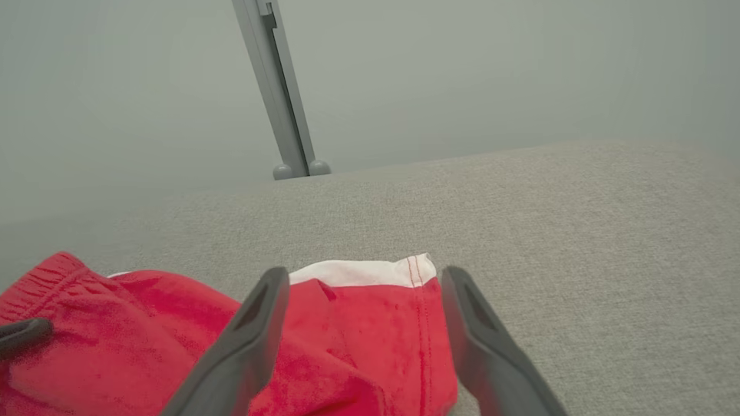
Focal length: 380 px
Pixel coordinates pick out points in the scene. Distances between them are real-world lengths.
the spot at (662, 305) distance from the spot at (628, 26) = 57.4 centimeters
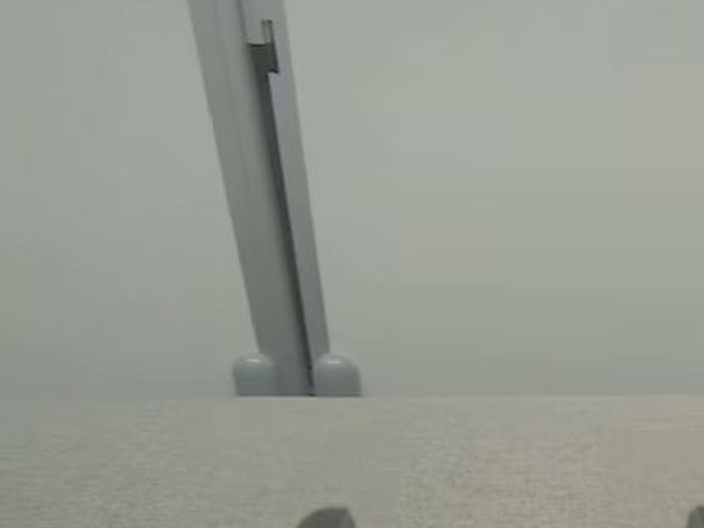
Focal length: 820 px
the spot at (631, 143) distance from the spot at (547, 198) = 7.6 centimeters
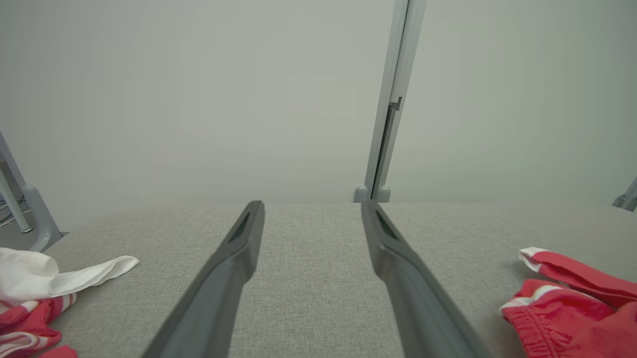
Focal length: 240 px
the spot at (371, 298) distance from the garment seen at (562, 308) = 15.4 centimeters
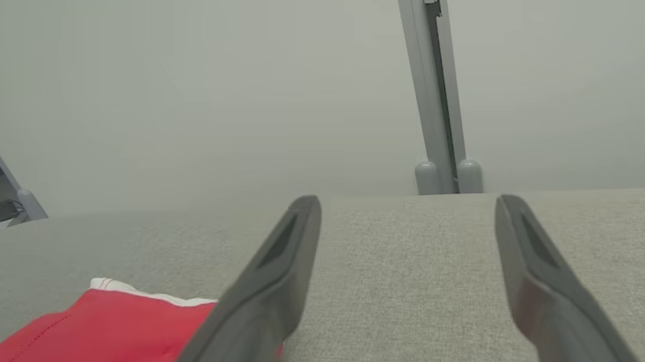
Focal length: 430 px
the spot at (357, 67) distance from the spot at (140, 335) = 52.3 centimeters
